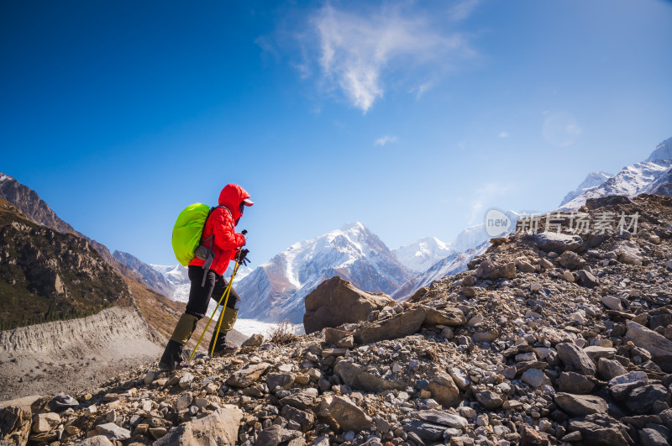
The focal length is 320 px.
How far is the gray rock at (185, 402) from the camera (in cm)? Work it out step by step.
Edge pixels: (191, 392), (177, 411)
Physical size ≈ 31.5 cm
Apparent size = sqrt((191 - 177)^2 + (411 - 392)^2) = 24 px
Distance = focal length * physical size / apparent size = 320 * 31.5 / 24 = 420.0 cm
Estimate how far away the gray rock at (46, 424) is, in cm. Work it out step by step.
Edge pixels: (32, 421), (61, 421)
Physical size ≈ 35.0 cm
Apparent size = 61 - 32 = 29 px
Distance = focal length * physical size / apparent size = 320 * 35.0 / 29 = 386.2 cm
